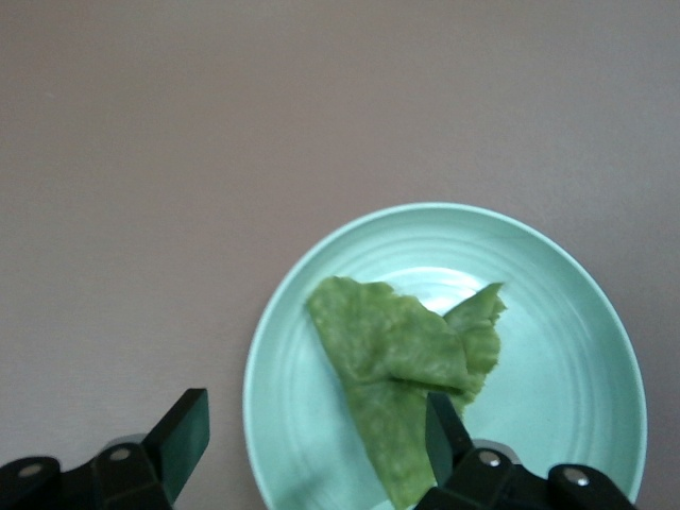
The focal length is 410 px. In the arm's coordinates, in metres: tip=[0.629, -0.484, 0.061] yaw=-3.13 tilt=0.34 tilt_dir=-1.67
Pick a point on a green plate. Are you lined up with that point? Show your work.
Green plate: pixel (574, 318)
Where the gripper would land: (320, 403)
Error right in the image ~ 0.138 m
Error up in the image ~ 0.041 m
Image right, in the arm's axes = (cos(yaw), sin(yaw)) = (cos(-3.13), sin(-3.13)) = (-1.000, -0.012)
Image up, in the arm's axes = (-sin(yaw), cos(yaw)) = (0.012, -1.000)
Move = error right * image right + error up * image up = 0.138 * (-1.000, -0.012) + 0.041 * (0.012, -1.000) = (-0.138, -0.043) m
New position = tip + move = (0.629, -0.484) + (-0.138, -0.043) = (0.491, -0.527) m
Length of the move = sqrt((-0.138)**2 + (-0.043)**2) = 0.145 m
Lined up (within 0.02 m)? 0.145 >= 0.02, so no
